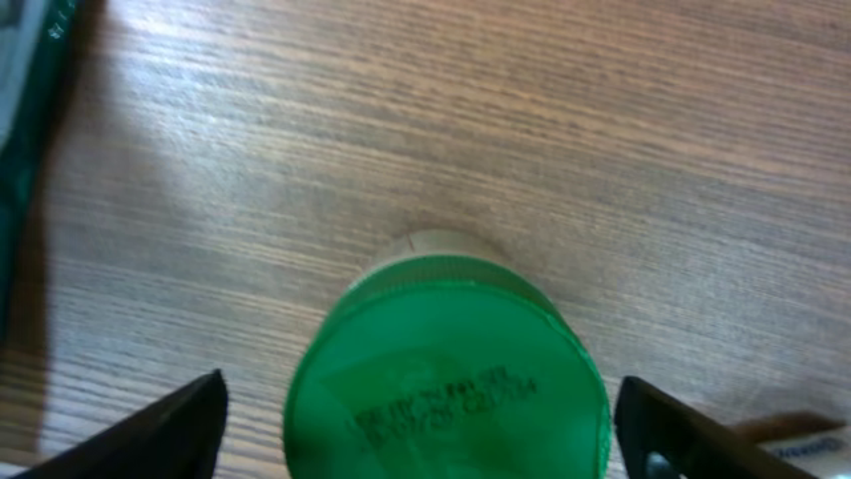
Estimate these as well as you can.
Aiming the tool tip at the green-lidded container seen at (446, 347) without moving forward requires 0.5 centimetres right and 1.8 centimetres up.
